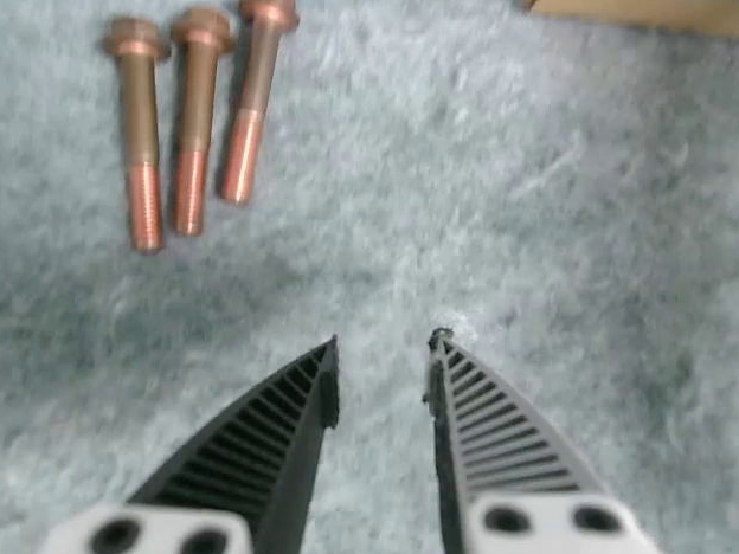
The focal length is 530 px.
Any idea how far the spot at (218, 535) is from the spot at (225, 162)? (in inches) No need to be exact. 5 inches
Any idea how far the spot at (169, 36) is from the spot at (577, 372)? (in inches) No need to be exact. 7 inches
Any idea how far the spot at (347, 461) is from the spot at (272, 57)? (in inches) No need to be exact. 5 inches
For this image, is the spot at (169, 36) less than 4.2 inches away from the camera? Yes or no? no
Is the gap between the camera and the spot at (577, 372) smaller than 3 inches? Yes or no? no
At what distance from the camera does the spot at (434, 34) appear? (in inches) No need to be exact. 8 inches
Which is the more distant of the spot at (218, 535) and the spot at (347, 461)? the spot at (347, 461)
